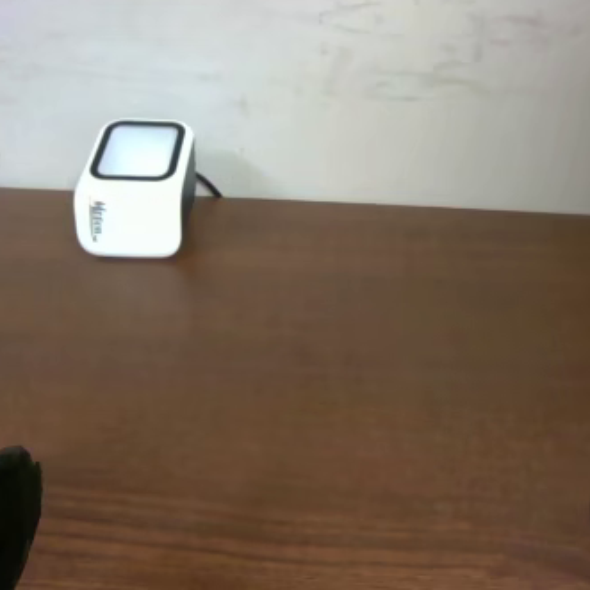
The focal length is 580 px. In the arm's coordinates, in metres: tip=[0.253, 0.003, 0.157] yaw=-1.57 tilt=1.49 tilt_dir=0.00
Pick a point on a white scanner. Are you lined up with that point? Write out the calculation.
White scanner: at (134, 191)
Where the gripper would land if lowered straight down: below the picture
Gap right in the picture ≈ -0.150 m
Gap up in the picture ≈ 0.383 m
Picture right, in the arm's axes = (cos(yaw), sin(yaw)) = (cos(-1.57), sin(-1.57)) = (0.001, -1.000)
Picture up, in the arm's axes = (-sin(yaw), cos(yaw)) = (1.000, 0.001)
Move = gap right × picture right + gap up × picture up = -0.150 × (0.001, -1.000) + 0.383 × (1.000, 0.001) = (0.383, 0.150) m
New position = tip + move = (0.253, 0.003) + (0.383, 0.150) = (0.636, 0.153) m
Length of the move = √(0.383² + 0.150²) = 0.411 m
Lined up (within 0.02 m)? 0.411 ≥ 0.02, so no
